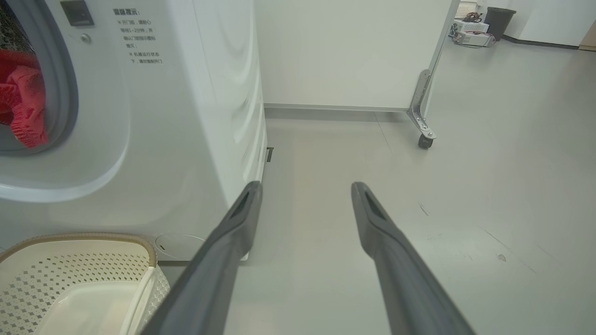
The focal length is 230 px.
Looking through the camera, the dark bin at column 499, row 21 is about 208.6 centimetres away.
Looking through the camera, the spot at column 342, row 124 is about 95.1 centimetres away.
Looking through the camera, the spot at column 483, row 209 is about 62.0 centimetres away.
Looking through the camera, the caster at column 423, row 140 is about 82.6 centimetres away.
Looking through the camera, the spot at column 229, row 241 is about 7.3 centimetres away.
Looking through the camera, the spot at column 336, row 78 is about 84.9 centimetres away.
